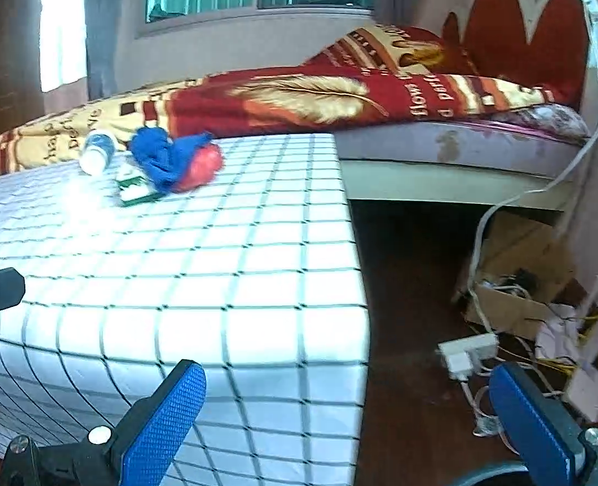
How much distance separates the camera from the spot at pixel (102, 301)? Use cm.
21.8
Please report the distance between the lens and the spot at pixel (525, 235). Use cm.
81.9
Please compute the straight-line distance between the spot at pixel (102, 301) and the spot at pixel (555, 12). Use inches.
50.4
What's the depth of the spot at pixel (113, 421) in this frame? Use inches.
9.4
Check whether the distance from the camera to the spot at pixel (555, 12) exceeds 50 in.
no
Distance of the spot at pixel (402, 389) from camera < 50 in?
yes
